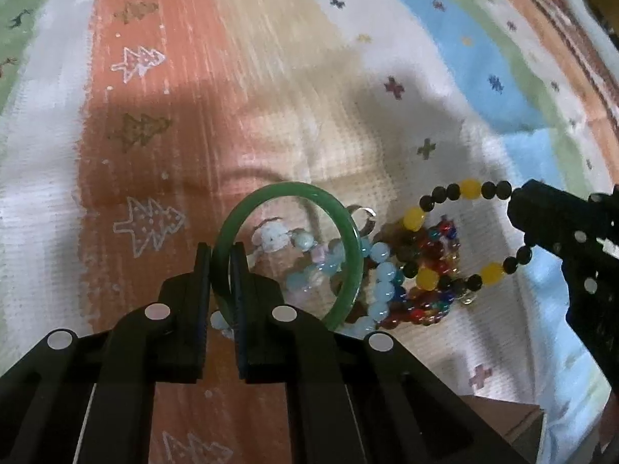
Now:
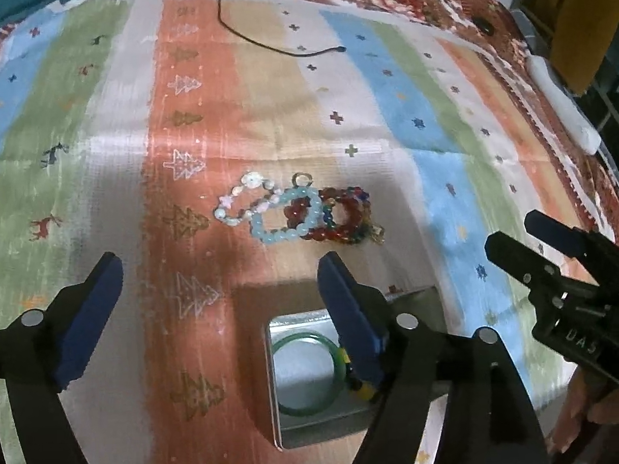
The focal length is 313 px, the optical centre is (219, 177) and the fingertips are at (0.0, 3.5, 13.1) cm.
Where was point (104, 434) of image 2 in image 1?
out of view
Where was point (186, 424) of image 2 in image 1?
out of view
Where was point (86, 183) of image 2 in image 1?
[7, 279]
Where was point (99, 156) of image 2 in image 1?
[15, 230]
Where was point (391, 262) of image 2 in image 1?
[482, 333]
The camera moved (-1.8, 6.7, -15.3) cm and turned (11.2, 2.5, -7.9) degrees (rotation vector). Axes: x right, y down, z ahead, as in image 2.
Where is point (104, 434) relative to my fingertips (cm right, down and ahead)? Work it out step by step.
In image 1: out of view, so can't triangulate
Estimated depth: about 16.0 cm
Right of the camera: about -8.5 cm
Down from the camera: about 18.9 cm
Offset = (right, down, depth) - fingertips = (-8.5, 18.9, 16.0) - (0.0, 3.5, 13.1) = (-8.5, 15.4, 2.9) cm
Would the fingertips close on that exact spot? no
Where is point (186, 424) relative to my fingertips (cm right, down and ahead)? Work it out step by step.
In image 1: out of view, so can't triangulate
Estimated depth: about 17.4 cm
Right of the camera: about -2.4 cm
Down from the camera: about 17.9 cm
Offset = (right, down, depth) - fingertips = (-2.4, 17.9, 17.4) - (0.0, 3.5, 13.1) = (-2.4, 14.4, 4.3) cm
Would the fingertips close on that exact spot? no
